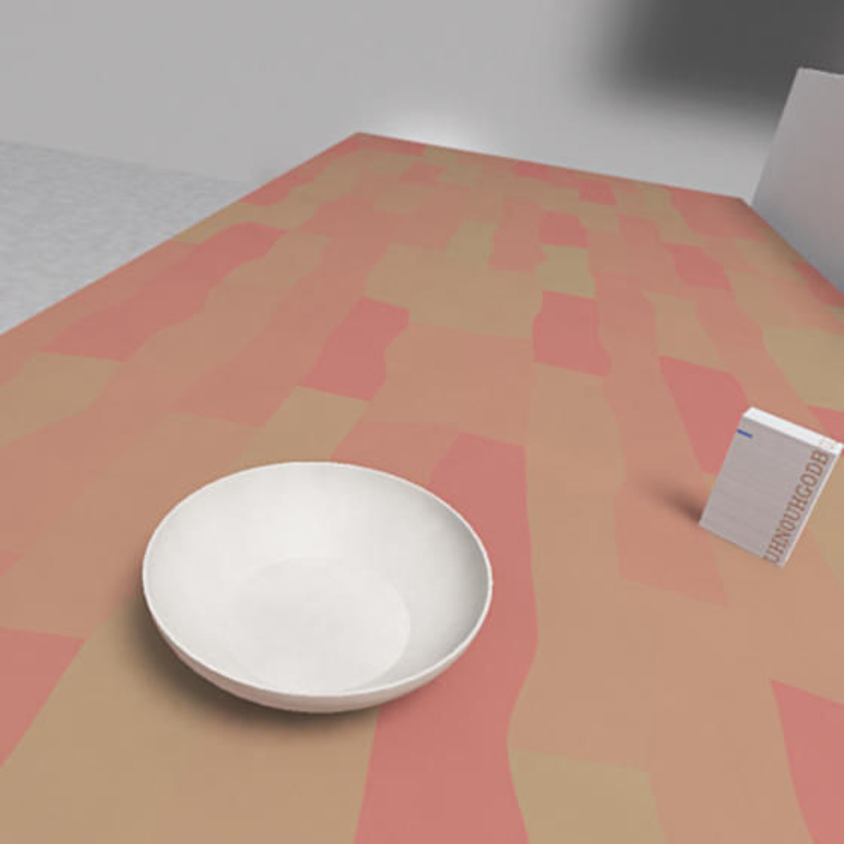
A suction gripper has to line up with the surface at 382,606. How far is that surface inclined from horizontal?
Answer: 0 degrees
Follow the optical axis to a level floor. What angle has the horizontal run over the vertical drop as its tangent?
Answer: 61 degrees
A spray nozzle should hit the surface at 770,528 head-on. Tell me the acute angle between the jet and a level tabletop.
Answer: 0 degrees
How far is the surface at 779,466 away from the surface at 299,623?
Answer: 270mm
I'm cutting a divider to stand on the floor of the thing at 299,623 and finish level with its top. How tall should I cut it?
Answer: 36mm
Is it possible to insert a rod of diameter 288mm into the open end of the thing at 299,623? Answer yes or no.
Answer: No
